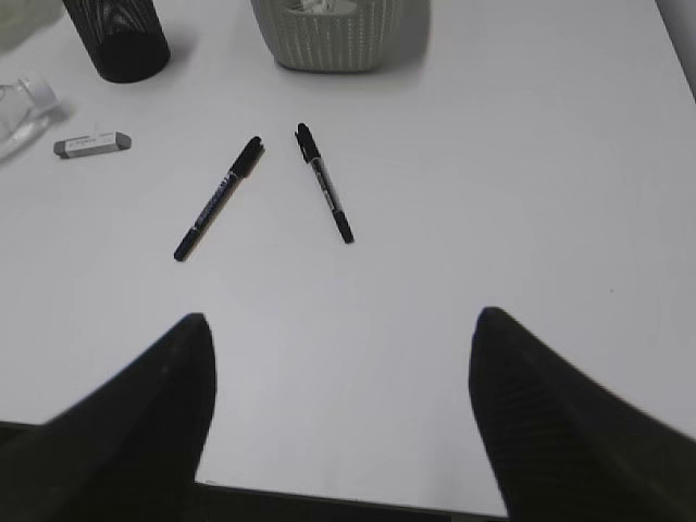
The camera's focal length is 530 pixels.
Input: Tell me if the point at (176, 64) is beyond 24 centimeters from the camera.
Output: Yes
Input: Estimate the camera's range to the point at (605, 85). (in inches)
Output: 20.1 inches
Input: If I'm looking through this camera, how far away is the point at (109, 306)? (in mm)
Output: 394 millimeters
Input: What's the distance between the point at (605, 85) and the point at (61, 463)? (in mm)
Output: 553 millimeters
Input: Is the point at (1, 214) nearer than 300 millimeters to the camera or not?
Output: No
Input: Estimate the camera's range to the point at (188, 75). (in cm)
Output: 54.3 centimeters
